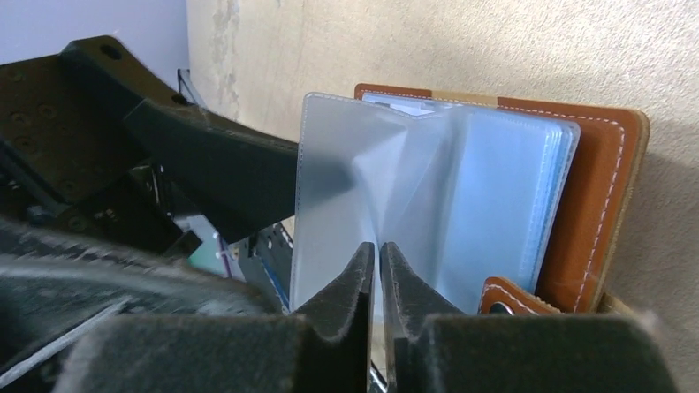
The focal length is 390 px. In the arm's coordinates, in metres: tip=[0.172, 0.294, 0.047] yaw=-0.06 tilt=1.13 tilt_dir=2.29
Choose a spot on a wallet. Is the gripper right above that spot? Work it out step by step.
Wallet: at (599, 183)
Spot straight below the gripper: (377, 248)
Offset right in the image ~ 0.076 m
Offset up in the image ~ 0.034 m
Image right, in the arm's axes = (cos(yaw), sin(yaw)) = (cos(-0.06), sin(-0.06)) = (0.998, -0.060)
Image up, in the arm's axes = (-sin(yaw), cos(yaw)) = (0.060, 0.998)
Move = offset right * image right + offset up * image up = 0.076 * (0.998, -0.060) + 0.034 * (0.060, 0.998) = (0.078, 0.029) m
Goal = tip + move = (0.172, 0.294) + (0.078, 0.029) = (0.250, 0.323) m
Length of the move = sqrt(0.078**2 + 0.029**2) = 0.083 m
Lined up (within 0.02 m)? 0.083 >= 0.02, so no
